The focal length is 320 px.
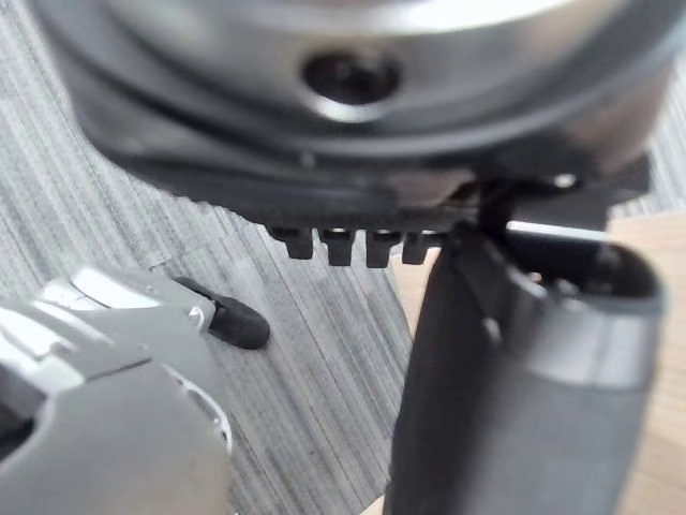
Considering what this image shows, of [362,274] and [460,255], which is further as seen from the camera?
[362,274]

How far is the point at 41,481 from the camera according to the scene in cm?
7.0

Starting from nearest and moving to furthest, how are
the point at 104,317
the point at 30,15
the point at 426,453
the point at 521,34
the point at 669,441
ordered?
the point at 521,34
the point at 426,453
the point at 104,317
the point at 669,441
the point at 30,15

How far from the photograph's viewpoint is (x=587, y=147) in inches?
1.96

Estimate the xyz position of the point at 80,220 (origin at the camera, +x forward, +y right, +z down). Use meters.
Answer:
(0.520, -0.450, -0.089)

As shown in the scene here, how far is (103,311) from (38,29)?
64.8 centimetres

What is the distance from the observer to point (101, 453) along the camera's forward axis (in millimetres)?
86

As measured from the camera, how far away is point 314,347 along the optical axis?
2.143ft

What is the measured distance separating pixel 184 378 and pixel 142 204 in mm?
509

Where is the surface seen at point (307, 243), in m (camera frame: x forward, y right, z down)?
(0.117, -0.018, -0.012)

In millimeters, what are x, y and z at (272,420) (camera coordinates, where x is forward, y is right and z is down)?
(634, -167, 287)

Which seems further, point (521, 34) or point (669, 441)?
point (669, 441)

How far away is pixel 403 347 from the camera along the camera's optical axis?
0.720 m

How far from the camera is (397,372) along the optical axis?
0.718m

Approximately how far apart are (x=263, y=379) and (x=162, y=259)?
0.286 m

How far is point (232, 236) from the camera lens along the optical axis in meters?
0.592

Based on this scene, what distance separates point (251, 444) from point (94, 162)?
56.9 centimetres

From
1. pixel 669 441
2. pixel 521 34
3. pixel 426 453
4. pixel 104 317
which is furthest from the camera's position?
pixel 669 441

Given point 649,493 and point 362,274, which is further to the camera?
point 362,274

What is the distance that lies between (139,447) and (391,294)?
0.623 metres

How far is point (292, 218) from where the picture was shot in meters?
0.084

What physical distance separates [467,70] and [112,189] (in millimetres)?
655

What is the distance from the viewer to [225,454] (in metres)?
0.135
